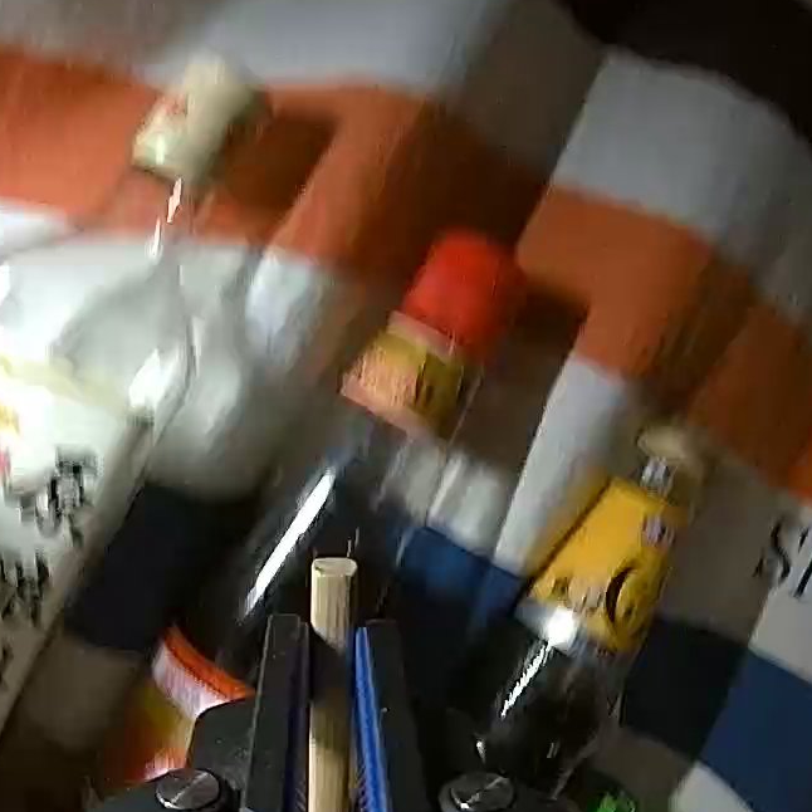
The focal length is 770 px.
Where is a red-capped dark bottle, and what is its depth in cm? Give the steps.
Pixel: (402, 405)
Opposite edges: (269, 496), (390, 578)
Apparent size = √((390 - 269)² + (578 - 496)²) = 146 px
Actual size ≈ 4.7 cm
Distance from the camera = focal length · actual size / apparent size = 770 · 4.7 / 146 = 24.8 cm
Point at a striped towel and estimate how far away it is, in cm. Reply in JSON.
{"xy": [453, 15], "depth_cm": 22.8}
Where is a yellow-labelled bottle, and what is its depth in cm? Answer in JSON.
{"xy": [616, 571], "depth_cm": 25.8}
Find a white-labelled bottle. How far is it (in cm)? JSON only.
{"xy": [0, 558], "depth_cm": 19.6}
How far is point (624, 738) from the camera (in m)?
0.348
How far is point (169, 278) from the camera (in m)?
0.217
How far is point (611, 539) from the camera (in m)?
0.264
